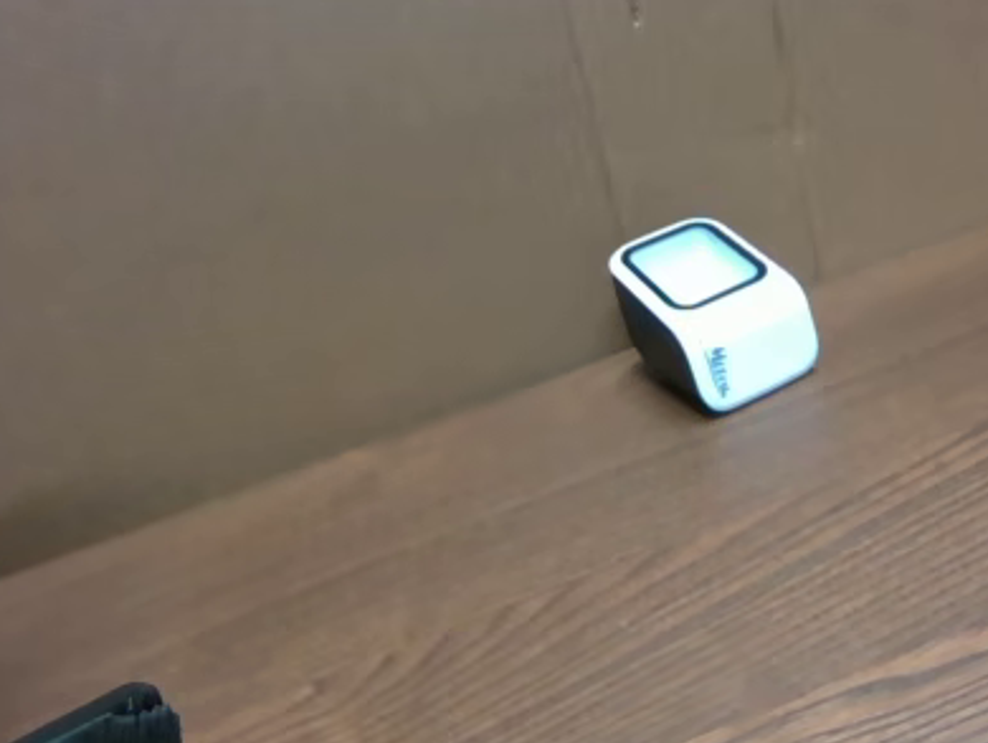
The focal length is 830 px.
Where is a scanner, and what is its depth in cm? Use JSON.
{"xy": [713, 313], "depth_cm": 49.6}
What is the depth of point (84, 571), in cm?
56.1
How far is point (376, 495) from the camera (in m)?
0.542
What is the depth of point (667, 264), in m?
0.533
